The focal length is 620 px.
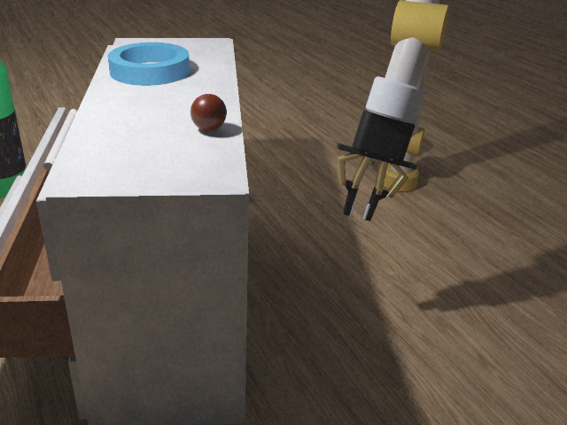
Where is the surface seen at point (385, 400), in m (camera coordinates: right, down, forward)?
(0.126, 0.232, 0.768)

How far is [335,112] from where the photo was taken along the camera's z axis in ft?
5.01

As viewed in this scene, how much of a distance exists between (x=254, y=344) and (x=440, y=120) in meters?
0.89

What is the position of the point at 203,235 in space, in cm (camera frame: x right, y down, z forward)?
(-7.6, 2.1, 57.7)

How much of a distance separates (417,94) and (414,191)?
484 mm

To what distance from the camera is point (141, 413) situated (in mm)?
700

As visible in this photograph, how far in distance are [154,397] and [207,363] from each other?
8.0 centimetres

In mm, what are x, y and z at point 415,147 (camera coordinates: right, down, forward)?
(243, -121, 1156)

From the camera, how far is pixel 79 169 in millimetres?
585

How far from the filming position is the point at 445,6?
2.397 feet

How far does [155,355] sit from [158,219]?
175 mm

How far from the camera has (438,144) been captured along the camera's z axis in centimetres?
139.7

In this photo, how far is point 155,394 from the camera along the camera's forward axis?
686 millimetres

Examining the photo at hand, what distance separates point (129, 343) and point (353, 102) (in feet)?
3.59

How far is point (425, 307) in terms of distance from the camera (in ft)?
3.02

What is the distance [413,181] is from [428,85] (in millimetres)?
610

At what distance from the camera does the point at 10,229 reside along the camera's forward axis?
2.323 ft

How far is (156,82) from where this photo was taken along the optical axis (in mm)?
780
